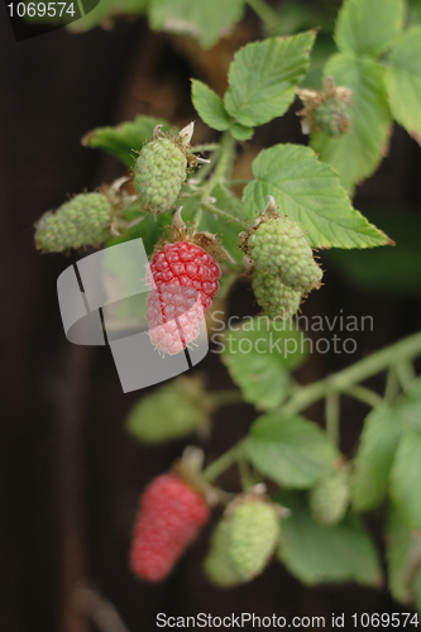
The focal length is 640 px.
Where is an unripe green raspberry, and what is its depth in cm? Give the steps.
Position in the image: (75, 224)
Opposite edges: (36, 242), (111, 206)
Apparent size = √((111 - 36)² + (242 - 206)²) = 83 px
Actual size ≈ 2.6 cm
Depth = focal length × actual size / apparent size = 640 × 2.6 / 83 = 20.0 cm
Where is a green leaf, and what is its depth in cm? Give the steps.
Position in the image: (309, 197)
Opposite edges: (256, 158), (383, 244)
Apparent size = √((383 - 256)² + (244 - 158)²) = 153 px
Actual size ≈ 4.5 cm
Depth = focal length × actual size / apparent size = 640 × 4.5 / 153 = 18.8 cm
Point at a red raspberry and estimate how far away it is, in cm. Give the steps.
Position in the image: (180, 295)
Opposite edges: (167, 352), (191, 243)
Apparent size = √((191 - 167)² + (352 - 243)²) = 112 px
Actual size ≈ 3.0 cm
Depth = focal length × actual size / apparent size = 640 × 3.0 / 112 = 17.1 cm
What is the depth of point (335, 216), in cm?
18.3
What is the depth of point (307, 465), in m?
0.27
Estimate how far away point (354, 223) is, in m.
0.18
